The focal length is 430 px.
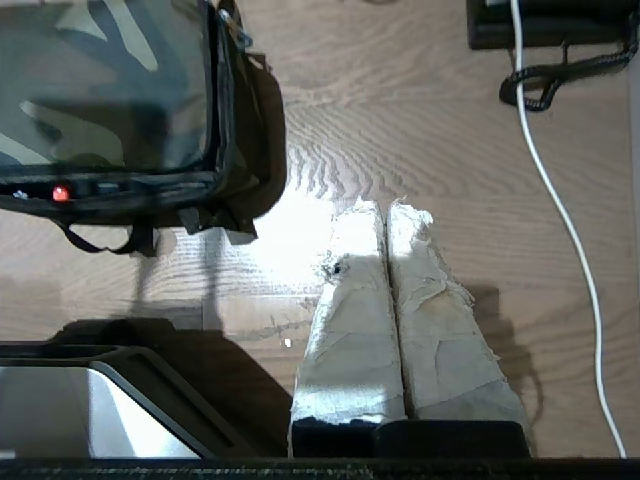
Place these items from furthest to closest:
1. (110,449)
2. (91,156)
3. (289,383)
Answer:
(289,383) → (91,156) → (110,449)

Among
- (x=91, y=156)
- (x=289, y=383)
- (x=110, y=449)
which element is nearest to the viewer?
(x=110, y=449)

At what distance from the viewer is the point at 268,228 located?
23.96 inches

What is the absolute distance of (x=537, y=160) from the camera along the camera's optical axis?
1.855ft

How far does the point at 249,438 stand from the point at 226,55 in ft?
1.60

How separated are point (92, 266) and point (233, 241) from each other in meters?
0.21

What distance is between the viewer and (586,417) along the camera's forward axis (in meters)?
0.55

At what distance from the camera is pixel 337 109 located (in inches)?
23.78

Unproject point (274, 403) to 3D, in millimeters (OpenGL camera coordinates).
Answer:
(-62, -225, -597)

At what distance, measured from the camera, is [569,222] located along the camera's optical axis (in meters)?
0.56

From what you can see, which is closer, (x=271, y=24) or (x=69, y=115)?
(x=69, y=115)

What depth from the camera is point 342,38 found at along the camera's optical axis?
1.985 ft

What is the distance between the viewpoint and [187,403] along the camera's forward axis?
0.41 metres

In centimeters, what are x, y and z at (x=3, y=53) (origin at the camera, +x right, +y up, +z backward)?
(-32.0, 18.9, -45.5)

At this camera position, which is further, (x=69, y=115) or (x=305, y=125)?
(x=305, y=125)

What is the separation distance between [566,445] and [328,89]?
1.910 feet

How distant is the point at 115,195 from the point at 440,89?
1.421 feet

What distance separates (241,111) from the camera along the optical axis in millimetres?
479

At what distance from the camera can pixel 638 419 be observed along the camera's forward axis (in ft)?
1.78

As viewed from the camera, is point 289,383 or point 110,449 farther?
point 289,383

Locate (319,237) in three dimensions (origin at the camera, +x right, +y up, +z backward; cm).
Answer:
(0.1, 0.4, -60.0)

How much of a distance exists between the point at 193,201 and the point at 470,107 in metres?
0.39

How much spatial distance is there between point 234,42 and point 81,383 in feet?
1.20
